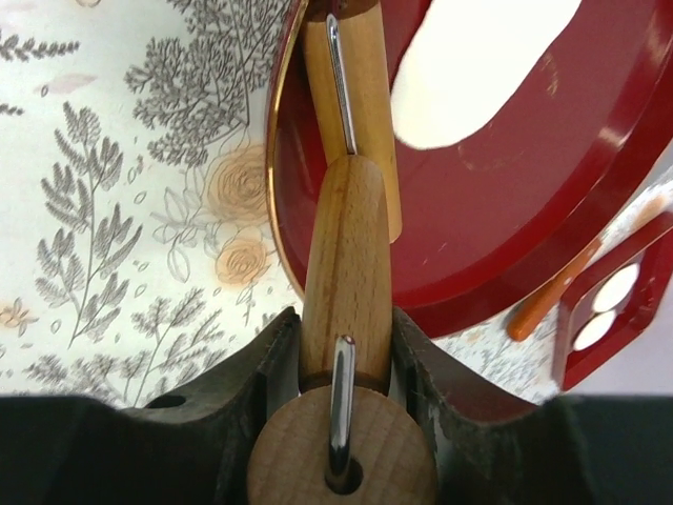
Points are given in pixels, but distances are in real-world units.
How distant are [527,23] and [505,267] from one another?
0.589 feet

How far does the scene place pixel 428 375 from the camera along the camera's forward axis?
8.7 centimetres

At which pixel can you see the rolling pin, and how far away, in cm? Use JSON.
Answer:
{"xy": [347, 246], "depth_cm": 13.4}

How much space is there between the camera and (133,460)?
0.037 meters

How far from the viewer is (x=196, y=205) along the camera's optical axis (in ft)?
0.646

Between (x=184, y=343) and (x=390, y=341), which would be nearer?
(x=390, y=341)

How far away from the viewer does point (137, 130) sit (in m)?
0.168

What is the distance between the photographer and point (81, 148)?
0.532 ft

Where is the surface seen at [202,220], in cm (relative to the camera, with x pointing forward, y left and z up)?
(20.3, 5.9, 1.4)

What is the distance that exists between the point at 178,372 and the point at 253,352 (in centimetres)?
17.2

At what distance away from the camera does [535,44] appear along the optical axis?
0.232m

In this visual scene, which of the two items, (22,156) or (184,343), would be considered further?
(184,343)

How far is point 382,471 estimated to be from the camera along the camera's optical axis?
3.16 inches

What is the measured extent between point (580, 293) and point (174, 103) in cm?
40.3

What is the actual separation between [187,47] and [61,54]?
39 millimetres

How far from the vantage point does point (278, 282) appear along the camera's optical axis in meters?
0.248

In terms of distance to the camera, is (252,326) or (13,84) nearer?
(13,84)

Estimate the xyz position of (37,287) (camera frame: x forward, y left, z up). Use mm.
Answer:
(183, 121, -14)
